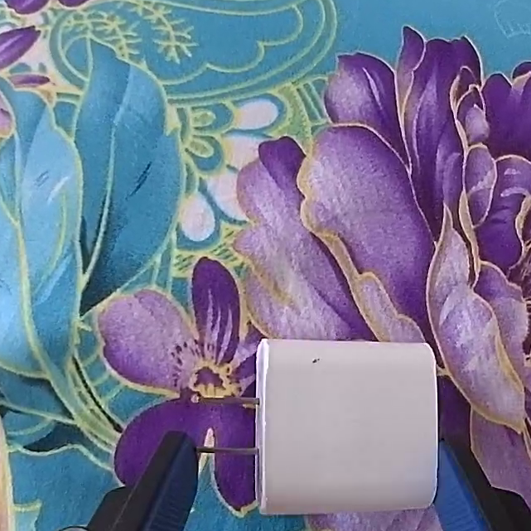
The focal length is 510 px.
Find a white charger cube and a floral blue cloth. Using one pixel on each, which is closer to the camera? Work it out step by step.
White charger cube: pixel (347, 413), depth ~ 11.2 cm
Floral blue cloth: pixel (167, 114), depth ~ 16.2 cm
Depths: 11.2 < 16.2
Closer to the camera: white charger cube
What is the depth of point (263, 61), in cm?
17.1
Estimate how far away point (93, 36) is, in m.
0.167
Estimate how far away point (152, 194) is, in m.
0.155
